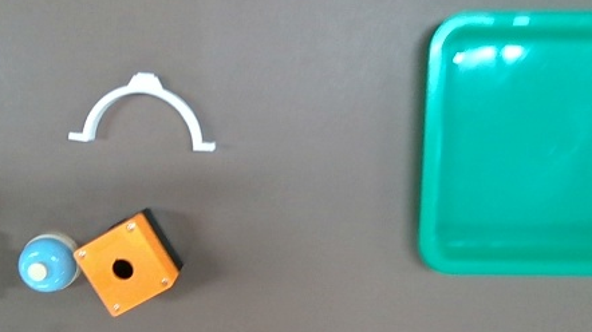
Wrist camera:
Input: Which half of the frame is the worse place to drop a tool that must not touch the white arc-shaped clip at <142, 83>, right or left?
Output: left
Input: Suppose two copies of the white arc-shaped clip at <142, 83> slid sideways at the same speed in opposite directions. Which way, right or left, is the one that exits the photo first going?
Output: left
